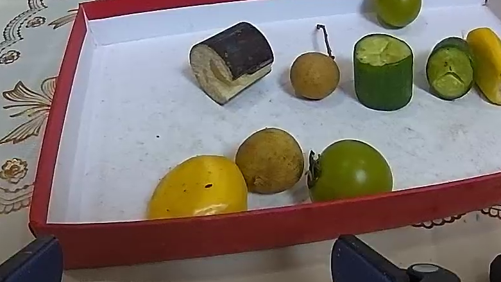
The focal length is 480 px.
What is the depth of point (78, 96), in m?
0.28
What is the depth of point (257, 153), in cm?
20.6
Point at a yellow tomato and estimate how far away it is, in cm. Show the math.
Pixel: (197, 187)
Endpoints: (154, 189), (245, 182)
Size in pixels = √((245 − 154)² + (189 − 182)²) = 91 px
Actual size ≈ 4.1 cm
Distance = focal length × actual size / size in pixels = 480 × 4.1 / 91 = 21.6 cm
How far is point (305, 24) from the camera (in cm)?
32.7
